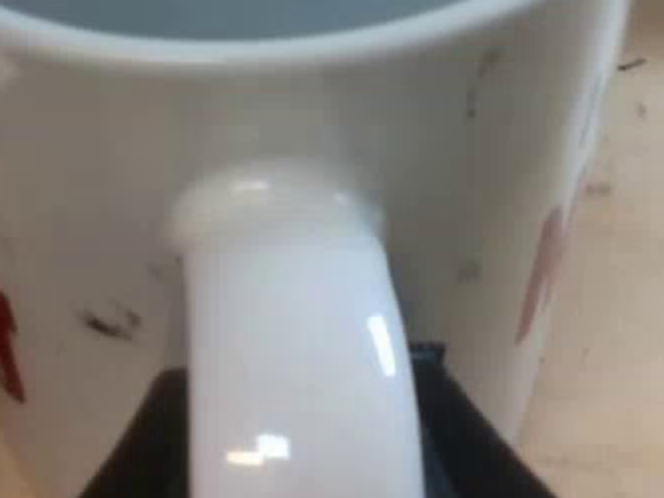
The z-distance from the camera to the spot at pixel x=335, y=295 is 9.4cm.
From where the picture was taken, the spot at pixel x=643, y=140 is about 22.6cm away.
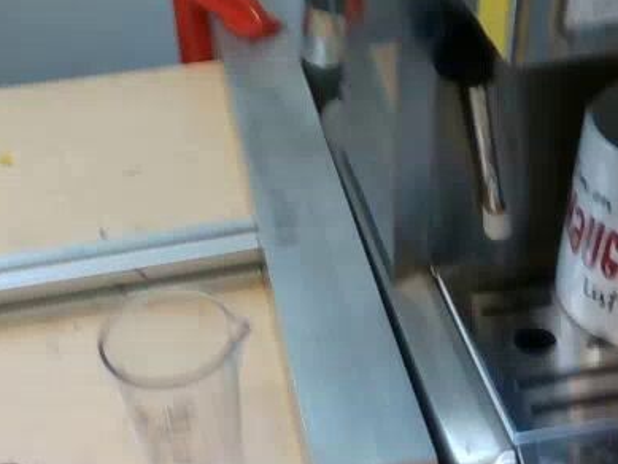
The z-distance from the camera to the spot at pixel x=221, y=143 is 66.9cm.
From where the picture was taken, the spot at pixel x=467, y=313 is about 44.1cm away.
